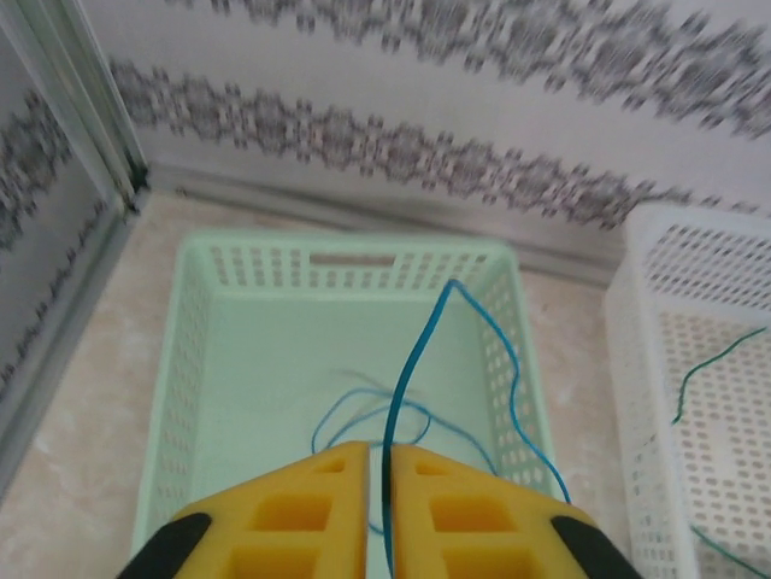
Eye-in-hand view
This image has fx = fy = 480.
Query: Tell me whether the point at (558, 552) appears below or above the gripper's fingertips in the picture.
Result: below
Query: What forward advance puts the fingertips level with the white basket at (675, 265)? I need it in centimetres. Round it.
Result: around 33 centimetres
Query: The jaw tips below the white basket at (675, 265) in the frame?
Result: yes
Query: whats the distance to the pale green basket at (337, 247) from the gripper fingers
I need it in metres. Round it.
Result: around 0.28 metres
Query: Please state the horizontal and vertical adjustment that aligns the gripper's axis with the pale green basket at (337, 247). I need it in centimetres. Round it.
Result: 3 centimetres to the left, then 6 centimetres down
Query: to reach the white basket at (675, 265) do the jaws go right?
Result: yes
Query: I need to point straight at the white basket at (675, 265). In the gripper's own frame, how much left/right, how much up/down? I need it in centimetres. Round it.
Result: 27 centimetres to the right, then 9 centimetres down
